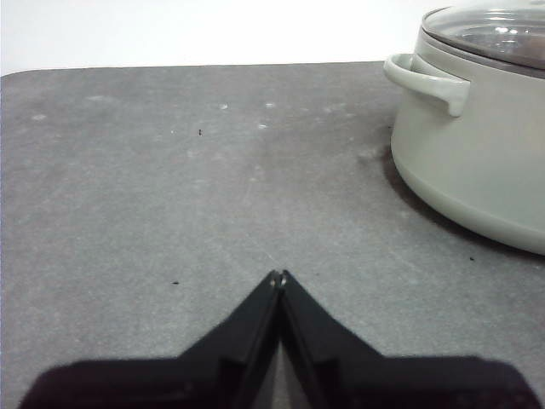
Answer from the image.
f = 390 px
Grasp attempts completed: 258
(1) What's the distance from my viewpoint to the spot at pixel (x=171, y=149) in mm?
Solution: 432 mm
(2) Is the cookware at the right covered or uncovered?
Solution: It is covered.
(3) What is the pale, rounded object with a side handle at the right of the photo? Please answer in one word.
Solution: Pot
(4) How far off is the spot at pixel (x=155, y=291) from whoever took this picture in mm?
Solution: 264 mm
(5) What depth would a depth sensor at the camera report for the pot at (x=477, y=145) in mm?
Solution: 267 mm
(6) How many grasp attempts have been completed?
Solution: 258 grasp attempts
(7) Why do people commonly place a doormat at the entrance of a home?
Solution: A doormat allows people to wipe dirt and moisture from their shoes before entering.
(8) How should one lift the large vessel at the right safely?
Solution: One should hold it firmly by its side handles and keep it level while lifting.
